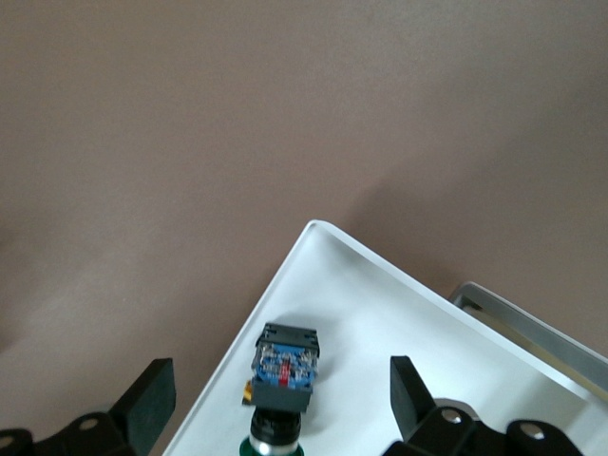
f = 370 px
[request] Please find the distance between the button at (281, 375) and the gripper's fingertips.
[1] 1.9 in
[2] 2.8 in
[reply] 1
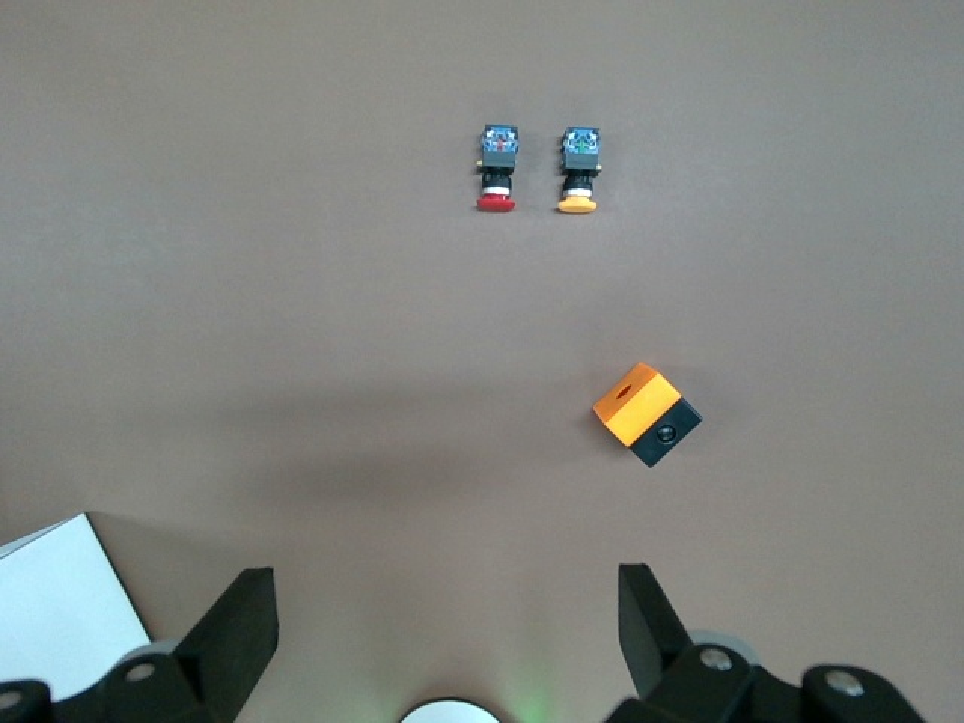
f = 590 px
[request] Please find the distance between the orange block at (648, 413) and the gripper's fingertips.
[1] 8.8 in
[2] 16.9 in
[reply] 2
